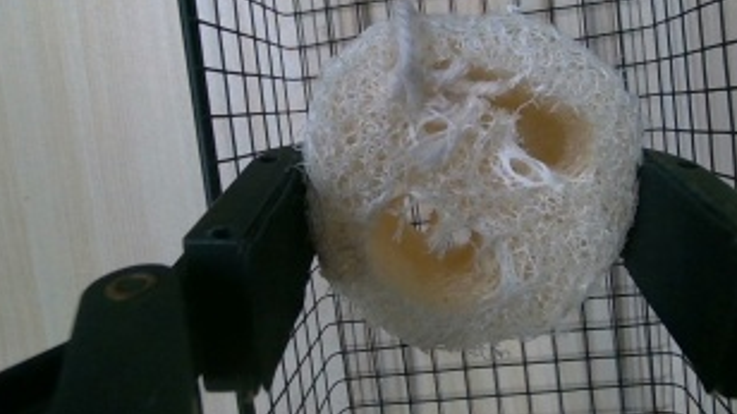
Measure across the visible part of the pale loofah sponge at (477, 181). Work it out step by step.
Real span ≈ 5.1 cm
Edges: (304, 161), (635, 201)
Span in pixels = √((635 − 304)² + (201 − 161)²) = 333 px
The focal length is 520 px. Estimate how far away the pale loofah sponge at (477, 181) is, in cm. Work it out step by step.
Depth = focal length × real span / span in pixels = 520 × 5.1 / 333 = 8.0 cm
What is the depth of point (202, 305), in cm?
6.7
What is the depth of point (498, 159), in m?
0.073
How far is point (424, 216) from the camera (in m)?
0.075
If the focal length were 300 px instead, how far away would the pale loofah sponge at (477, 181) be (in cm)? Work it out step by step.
Depth = focal length × real span / span in pixels = 300 × 5.1 / 333 = 4.6 cm
